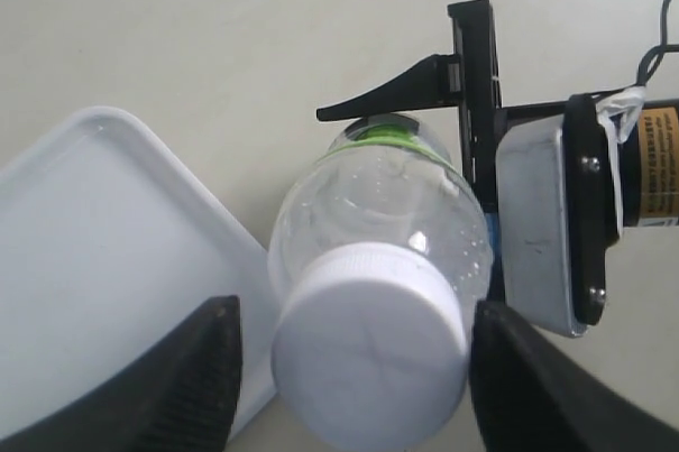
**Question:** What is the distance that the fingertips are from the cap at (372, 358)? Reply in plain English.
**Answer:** Distance from the claw tips to the cap at (372, 358) is estimated at 19 mm.

